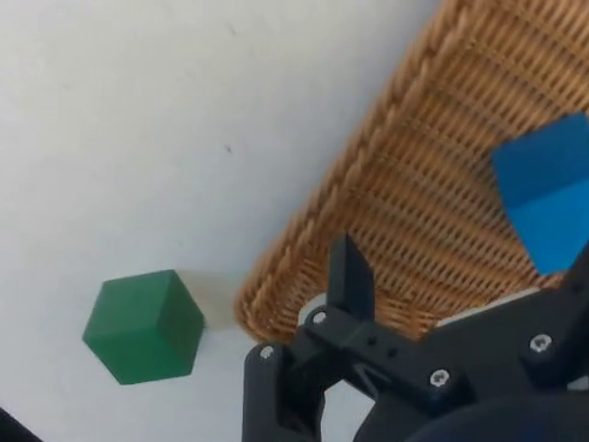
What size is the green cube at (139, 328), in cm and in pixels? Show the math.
Real size ≈ 7.8 cm
Endpoints: (83, 338), (203, 318)
Size in the image = √((203 - 83)² + (338 - 318)²) = 122 px
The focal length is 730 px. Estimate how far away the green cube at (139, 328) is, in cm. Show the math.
Depth = focal length × real size / size in the image = 730 × 7.8 / 122 = 46.7 cm
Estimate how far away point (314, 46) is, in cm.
35.8
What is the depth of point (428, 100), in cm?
36.6
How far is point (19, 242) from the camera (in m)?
0.457
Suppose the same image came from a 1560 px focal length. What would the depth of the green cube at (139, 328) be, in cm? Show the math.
Depth = focal length × real size / size in the image = 1560 × 7.8 / 122 = 99.7 cm
